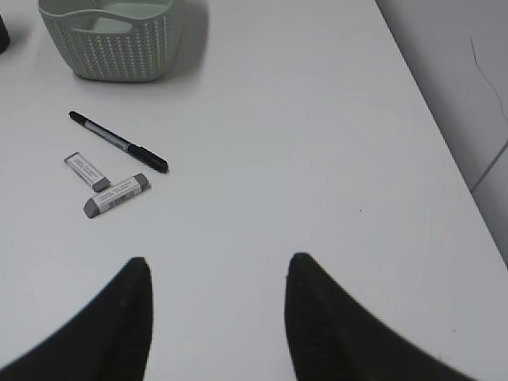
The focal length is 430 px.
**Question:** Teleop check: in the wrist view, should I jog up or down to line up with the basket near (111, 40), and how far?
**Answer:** 32 millimetres up

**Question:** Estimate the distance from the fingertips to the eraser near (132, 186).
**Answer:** 312 millimetres

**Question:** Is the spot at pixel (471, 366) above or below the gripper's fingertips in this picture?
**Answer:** below

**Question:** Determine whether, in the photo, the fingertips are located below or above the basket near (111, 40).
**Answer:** below

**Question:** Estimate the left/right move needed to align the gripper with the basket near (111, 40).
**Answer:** 111 millimetres to the left

